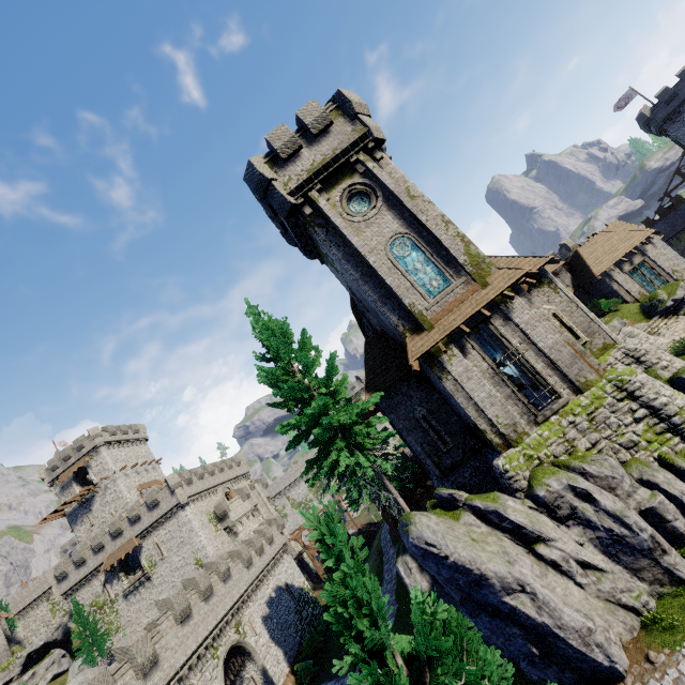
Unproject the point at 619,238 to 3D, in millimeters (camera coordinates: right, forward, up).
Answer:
(27491, 34031, 10369)

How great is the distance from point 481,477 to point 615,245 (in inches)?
1200

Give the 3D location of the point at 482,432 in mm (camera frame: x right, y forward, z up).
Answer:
(6420, 15742, -4157)

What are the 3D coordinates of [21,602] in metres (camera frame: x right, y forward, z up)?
(-54.31, 58.03, -43.98)

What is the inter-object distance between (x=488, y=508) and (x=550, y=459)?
11.5ft

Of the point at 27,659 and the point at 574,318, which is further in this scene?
the point at 27,659

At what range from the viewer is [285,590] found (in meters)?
36.8

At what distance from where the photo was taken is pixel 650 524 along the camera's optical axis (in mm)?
12156

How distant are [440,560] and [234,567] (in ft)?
87.3

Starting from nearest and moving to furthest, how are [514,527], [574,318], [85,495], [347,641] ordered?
[347,641] → [514,527] → [574,318] → [85,495]

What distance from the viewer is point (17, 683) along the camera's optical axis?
42.5m

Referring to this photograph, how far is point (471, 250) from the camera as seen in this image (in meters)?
17.4

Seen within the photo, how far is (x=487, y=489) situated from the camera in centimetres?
1708

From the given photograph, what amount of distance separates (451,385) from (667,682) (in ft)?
34.5

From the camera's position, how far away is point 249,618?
98.3 feet

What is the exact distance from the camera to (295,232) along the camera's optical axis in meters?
21.8

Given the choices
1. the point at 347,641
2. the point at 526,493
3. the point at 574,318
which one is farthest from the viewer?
the point at 574,318

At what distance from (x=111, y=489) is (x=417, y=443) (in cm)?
5372

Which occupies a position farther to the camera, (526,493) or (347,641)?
(526,493)

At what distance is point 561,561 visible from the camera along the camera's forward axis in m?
11.9

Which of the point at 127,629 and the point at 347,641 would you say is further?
the point at 127,629

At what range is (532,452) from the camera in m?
14.5

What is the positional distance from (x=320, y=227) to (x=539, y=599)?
18251 mm
